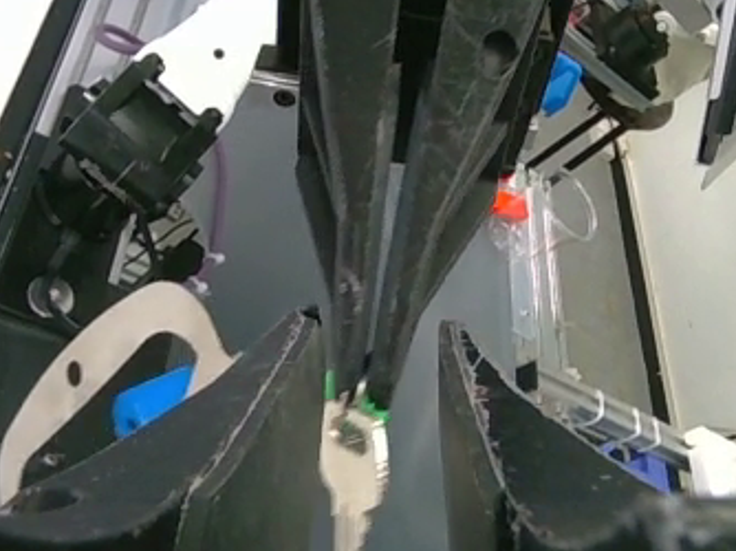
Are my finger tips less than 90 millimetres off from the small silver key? yes
